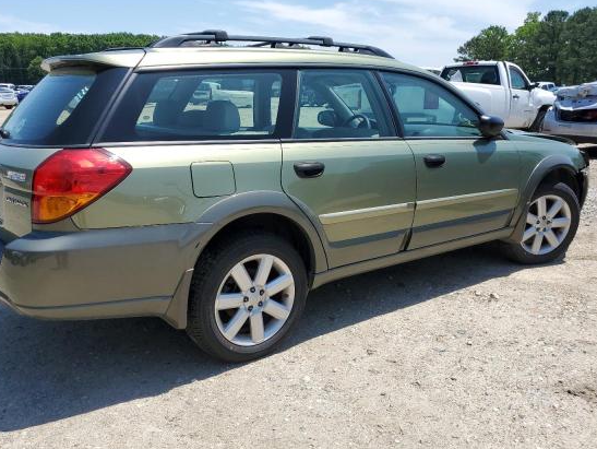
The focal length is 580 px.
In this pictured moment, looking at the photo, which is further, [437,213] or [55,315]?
[437,213]

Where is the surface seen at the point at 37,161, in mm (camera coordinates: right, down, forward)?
(-1238, -301, 2703)

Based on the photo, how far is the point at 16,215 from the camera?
2.81 m

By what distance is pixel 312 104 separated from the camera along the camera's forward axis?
139 inches

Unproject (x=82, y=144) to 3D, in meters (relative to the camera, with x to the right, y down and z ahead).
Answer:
(-1.03, -0.38, 2.71)

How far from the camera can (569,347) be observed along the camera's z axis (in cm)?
349

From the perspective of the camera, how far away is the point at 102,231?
269cm

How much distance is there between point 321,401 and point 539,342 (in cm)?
152

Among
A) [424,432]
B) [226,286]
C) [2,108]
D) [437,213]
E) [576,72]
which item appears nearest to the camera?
[424,432]

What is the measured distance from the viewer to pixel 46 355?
3343 millimetres

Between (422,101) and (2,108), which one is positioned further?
(2,108)

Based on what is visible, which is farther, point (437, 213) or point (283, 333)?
point (437, 213)

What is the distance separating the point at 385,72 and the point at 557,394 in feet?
7.46

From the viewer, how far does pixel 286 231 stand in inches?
136

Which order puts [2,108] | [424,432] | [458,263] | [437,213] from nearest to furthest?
1. [424,432]
2. [437,213]
3. [458,263]
4. [2,108]

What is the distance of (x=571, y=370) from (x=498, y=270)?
5.79 ft

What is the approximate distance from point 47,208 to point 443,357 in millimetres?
2298

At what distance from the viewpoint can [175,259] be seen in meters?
2.87

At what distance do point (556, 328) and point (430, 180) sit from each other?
125 centimetres

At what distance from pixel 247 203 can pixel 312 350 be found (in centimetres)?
103

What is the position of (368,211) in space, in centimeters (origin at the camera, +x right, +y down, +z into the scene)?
(44, -8, 364)

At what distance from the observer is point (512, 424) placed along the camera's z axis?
8.91 ft

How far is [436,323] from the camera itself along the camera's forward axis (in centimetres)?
384
